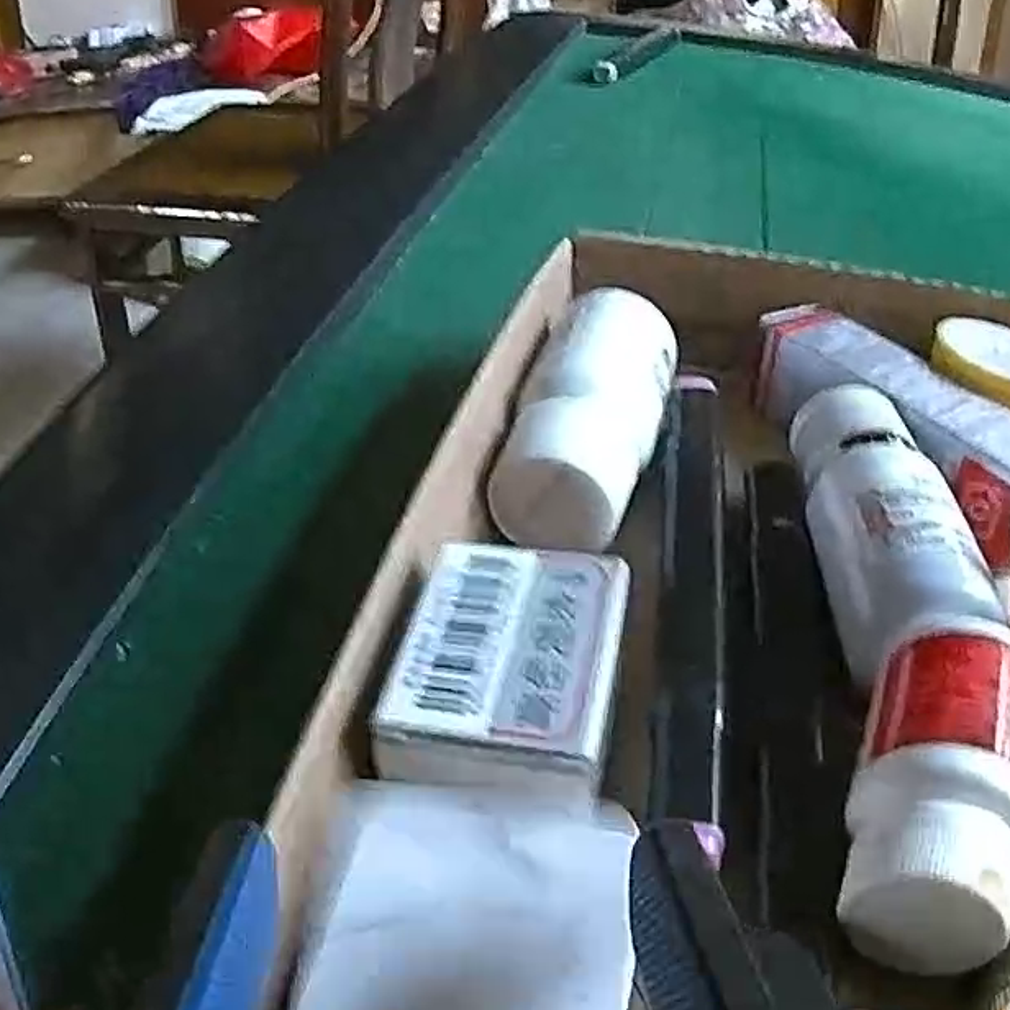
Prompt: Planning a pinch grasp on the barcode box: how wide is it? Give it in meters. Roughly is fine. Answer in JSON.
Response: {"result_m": 0.03}

